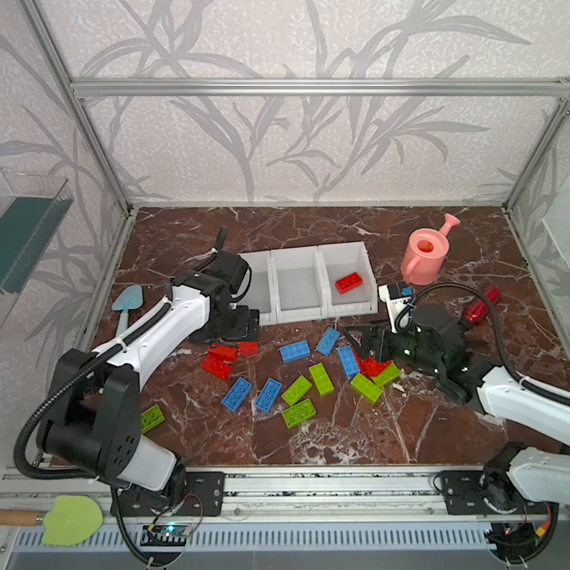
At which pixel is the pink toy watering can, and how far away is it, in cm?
(423, 259), 97.2 cm
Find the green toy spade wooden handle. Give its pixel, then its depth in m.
(70, 521), 0.723 m
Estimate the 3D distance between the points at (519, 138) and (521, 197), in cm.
19.2
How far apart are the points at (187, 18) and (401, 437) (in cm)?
97.9
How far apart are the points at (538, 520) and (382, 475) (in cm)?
27.8
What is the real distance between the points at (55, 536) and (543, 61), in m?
1.383
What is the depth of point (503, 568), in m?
0.686
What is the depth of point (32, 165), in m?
0.866
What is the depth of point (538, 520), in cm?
72.3
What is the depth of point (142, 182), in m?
1.210
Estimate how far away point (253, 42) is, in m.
0.904
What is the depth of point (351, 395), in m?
0.872
